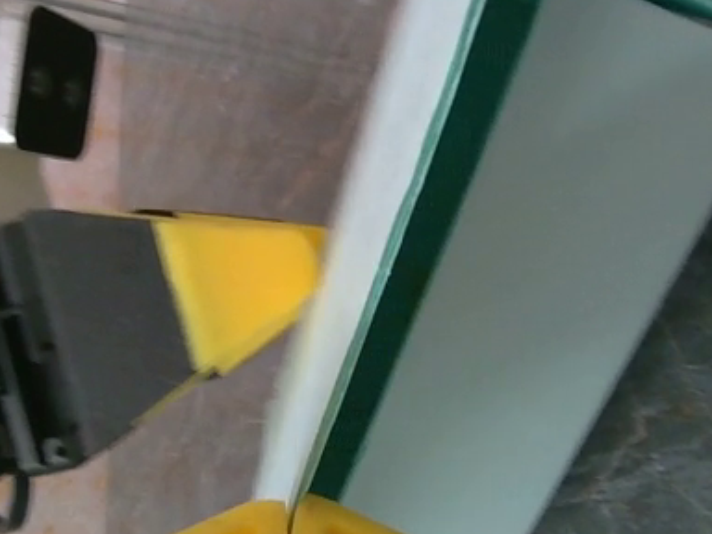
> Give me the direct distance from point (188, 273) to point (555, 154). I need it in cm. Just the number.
8.1
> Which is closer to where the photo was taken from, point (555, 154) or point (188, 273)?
point (555, 154)
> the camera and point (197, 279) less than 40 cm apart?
Yes.
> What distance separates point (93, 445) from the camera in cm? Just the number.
16.5
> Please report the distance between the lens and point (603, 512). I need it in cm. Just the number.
17.4
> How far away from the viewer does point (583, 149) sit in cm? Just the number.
12.4
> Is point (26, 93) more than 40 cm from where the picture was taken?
No.
